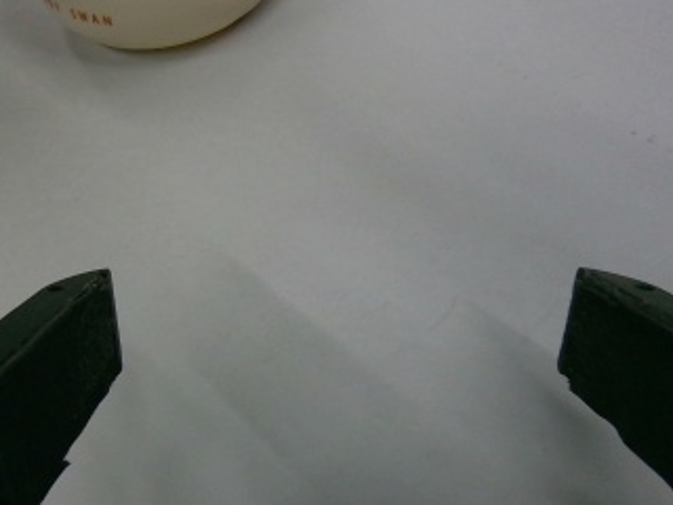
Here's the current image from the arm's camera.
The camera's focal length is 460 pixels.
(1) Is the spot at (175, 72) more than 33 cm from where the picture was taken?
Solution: No
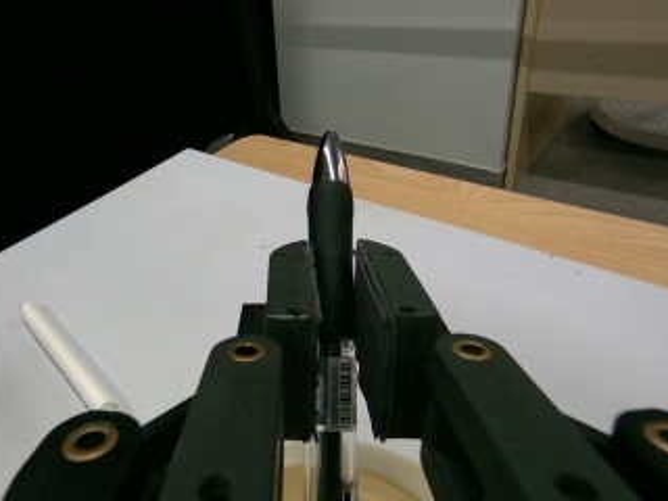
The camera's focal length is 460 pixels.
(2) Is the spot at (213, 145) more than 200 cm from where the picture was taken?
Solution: No
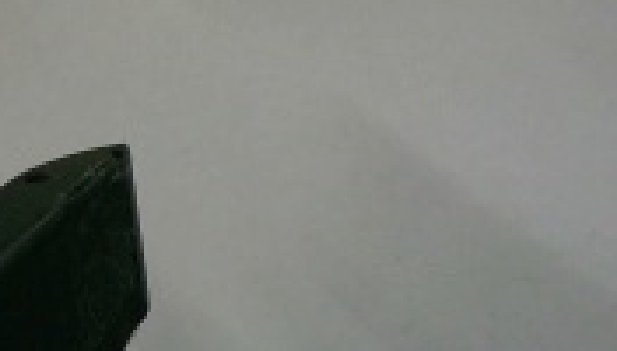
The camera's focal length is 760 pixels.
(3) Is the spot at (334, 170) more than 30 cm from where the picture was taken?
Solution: No
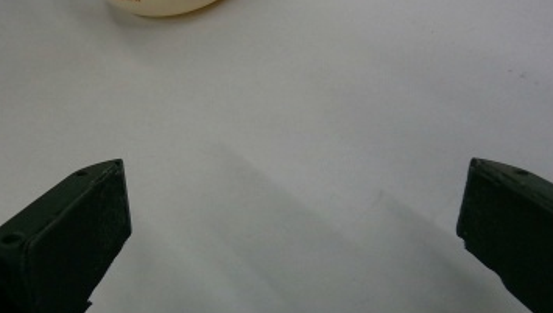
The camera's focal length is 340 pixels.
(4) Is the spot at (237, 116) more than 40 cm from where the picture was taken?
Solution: No
